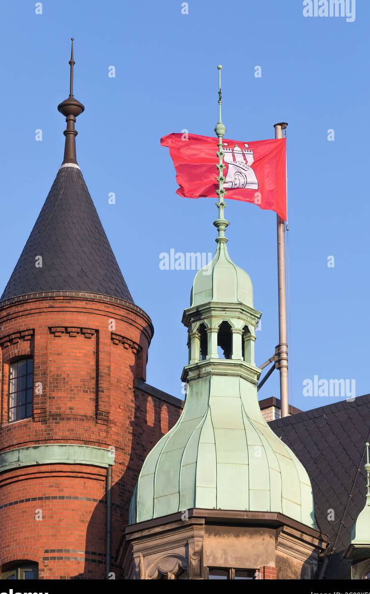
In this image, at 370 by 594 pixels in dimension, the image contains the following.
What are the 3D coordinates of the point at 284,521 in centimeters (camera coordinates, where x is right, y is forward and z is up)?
(239, 4194, -538)

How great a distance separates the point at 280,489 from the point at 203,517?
90.2 inches

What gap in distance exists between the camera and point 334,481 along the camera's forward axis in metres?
47.0

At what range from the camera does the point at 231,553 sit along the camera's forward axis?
4142cm

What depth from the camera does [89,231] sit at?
162 feet

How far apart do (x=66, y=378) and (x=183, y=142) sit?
10.4 metres

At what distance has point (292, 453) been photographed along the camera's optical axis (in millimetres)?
44122

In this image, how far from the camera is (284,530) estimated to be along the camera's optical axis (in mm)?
42227

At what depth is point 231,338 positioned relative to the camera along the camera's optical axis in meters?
46.0

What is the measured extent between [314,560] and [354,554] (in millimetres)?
2141

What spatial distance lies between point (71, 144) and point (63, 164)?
0.68 metres

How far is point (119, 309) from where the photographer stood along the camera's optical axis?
4757cm

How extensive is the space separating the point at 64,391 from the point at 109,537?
413 cm

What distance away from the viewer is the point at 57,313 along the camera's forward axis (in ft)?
154

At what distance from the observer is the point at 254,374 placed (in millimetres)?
45640

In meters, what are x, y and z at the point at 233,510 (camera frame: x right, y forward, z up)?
(1.15, 41.60, -5.08)

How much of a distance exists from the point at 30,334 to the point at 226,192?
30.6 feet

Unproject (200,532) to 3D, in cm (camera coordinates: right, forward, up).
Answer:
(36, 4154, -559)
